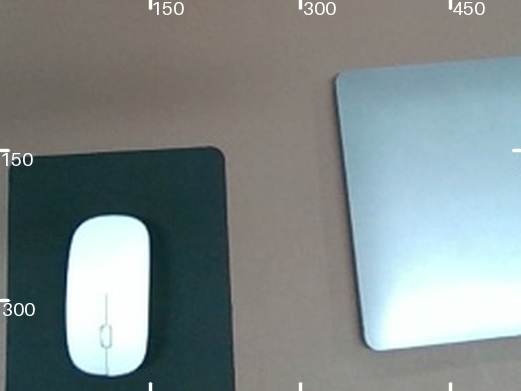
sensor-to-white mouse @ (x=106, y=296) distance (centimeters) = 55.4
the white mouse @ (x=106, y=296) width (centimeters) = 6.0
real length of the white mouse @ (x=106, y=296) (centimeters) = 11.2
